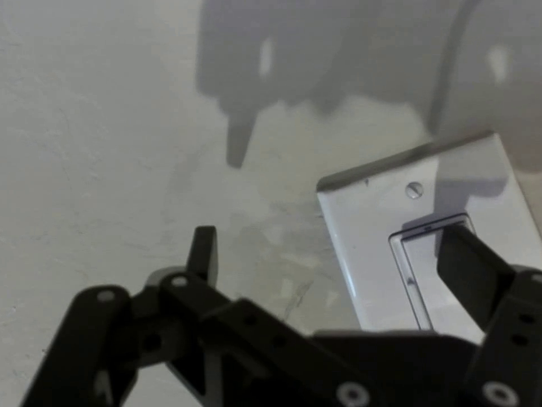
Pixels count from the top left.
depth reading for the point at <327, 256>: 18.3 cm
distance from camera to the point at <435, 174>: 17.0 cm
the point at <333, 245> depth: 18.0 cm
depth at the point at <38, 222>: 21.5 cm
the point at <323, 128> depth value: 18.7 cm
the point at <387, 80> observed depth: 18.2 cm
